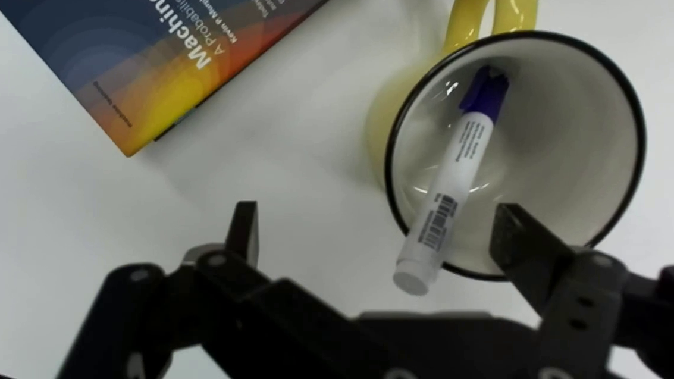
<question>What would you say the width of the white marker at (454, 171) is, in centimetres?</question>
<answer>Roughly 1.4 centimetres.</answer>
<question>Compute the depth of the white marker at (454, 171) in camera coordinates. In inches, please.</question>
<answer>6.9 inches or so.</answer>
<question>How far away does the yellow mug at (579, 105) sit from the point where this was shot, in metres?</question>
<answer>That's 0.177 metres.</answer>
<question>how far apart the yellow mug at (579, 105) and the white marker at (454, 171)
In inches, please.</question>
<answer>roughly 2.3 inches</answer>
